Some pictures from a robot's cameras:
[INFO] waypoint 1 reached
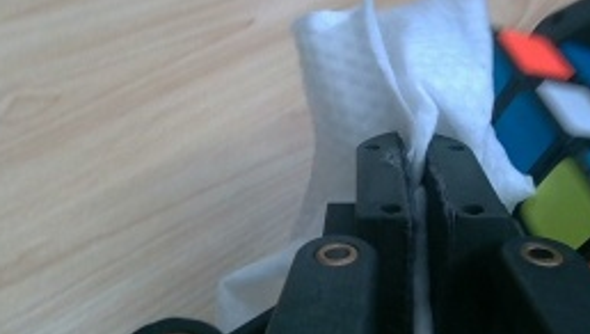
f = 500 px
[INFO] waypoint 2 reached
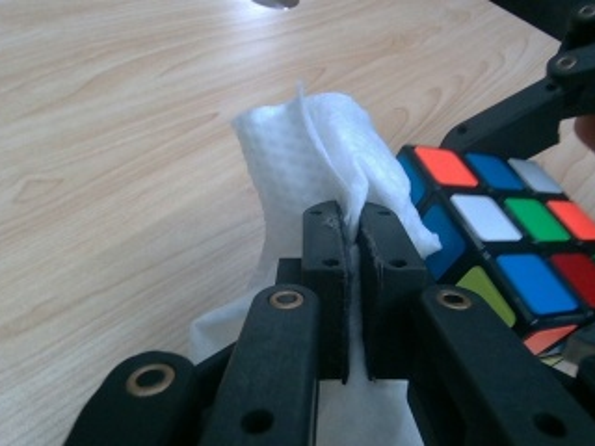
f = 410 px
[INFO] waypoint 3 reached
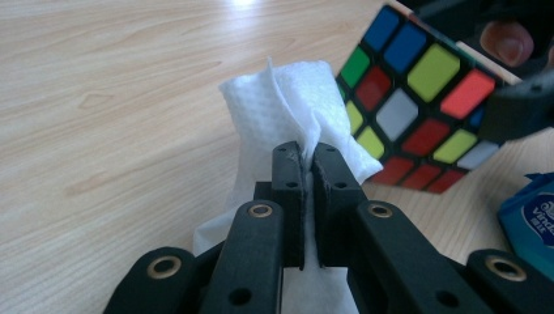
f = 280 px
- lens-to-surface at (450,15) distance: 13.6 cm
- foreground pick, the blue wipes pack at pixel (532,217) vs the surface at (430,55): the surface at (430,55)
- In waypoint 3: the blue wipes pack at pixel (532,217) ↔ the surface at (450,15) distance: 14.5 cm
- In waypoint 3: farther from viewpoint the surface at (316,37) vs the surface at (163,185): the surface at (316,37)
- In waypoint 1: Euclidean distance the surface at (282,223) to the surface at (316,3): 13.2 cm
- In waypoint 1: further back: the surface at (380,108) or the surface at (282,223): the surface at (282,223)
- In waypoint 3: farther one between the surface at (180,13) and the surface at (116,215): the surface at (180,13)
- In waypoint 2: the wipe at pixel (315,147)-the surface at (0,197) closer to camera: the wipe at pixel (315,147)
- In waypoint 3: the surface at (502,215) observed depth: 20.8 cm
